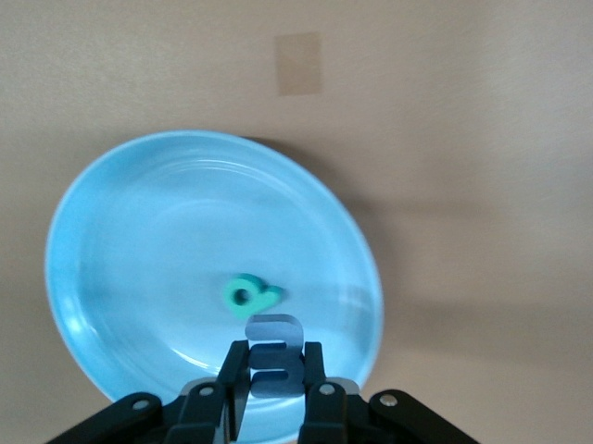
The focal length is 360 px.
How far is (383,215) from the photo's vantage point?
198mm

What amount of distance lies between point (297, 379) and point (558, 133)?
0.17 m

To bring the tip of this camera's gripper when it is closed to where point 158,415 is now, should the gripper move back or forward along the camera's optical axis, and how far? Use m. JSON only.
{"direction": "back", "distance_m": 0.056}

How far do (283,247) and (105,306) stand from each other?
0.412 ft

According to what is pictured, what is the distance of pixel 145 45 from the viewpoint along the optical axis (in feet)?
0.63

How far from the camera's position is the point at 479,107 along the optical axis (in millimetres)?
176

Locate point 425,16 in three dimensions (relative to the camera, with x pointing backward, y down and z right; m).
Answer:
(-0.169, -0.100, 0.060)

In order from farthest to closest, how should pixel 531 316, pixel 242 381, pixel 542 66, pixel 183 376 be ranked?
pixel 183 376, pixel 531 316, pixel 542 66, pixel 242 381

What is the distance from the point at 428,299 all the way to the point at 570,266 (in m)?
0.07

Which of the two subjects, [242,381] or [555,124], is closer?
[242,381]

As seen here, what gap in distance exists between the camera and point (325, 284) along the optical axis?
0.20m

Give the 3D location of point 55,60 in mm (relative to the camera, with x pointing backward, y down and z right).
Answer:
(-202, -94, -139)

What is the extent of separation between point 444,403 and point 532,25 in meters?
0.21

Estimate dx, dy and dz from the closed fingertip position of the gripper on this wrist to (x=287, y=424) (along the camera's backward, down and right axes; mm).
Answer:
(-59, 62, 3)

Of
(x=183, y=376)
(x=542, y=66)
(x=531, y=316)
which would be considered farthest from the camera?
(x=183, y=376)

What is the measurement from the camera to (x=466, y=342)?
0.21 m

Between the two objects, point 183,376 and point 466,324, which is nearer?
point 466,324

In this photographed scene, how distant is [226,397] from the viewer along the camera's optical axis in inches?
4.63

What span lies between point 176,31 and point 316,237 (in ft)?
0.43

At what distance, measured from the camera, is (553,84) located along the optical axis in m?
0.17

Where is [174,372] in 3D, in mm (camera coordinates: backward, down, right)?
(-241, 99, -84)

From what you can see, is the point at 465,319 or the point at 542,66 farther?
the point at 465,319

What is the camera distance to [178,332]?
0.764 feet

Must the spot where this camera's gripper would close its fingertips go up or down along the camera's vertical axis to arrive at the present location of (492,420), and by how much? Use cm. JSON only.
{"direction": "down", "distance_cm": 5.9}

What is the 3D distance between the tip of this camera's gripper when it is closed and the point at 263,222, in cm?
7.5

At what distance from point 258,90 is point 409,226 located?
0.11m

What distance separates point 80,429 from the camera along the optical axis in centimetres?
9.8
